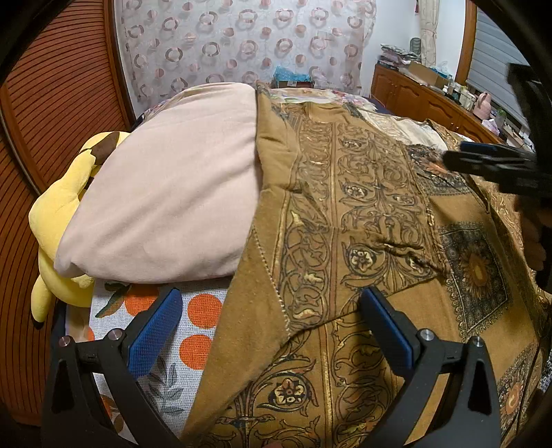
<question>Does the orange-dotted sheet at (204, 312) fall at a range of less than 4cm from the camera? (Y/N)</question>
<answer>N.</answer>
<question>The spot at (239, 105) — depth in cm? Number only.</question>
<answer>17.6</answer>
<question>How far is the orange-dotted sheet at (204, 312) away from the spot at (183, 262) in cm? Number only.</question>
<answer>3.0</answer>
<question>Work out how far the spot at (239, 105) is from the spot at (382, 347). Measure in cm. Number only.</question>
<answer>21.4</answer>
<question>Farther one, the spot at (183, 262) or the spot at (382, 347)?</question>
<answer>spot at (183, 262)</answer>
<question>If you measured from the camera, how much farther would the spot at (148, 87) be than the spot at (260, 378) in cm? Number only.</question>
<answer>125.3</answer>
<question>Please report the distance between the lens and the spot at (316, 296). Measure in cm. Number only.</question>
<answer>10.3</answer>
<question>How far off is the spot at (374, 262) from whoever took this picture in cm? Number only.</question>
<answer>12.0</answer>
